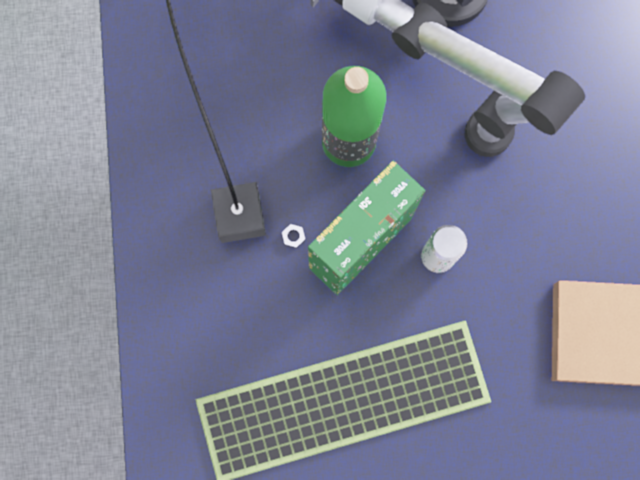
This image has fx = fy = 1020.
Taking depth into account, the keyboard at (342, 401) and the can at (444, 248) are 0.29 metres apart.
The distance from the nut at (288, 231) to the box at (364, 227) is 0.23 metres.
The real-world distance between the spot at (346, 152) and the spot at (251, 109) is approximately 0.20 metres.
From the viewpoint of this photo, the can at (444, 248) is 1.48 metres away.
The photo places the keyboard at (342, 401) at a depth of 1.56 metres.
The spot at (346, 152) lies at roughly 1.54 metres from the camera.
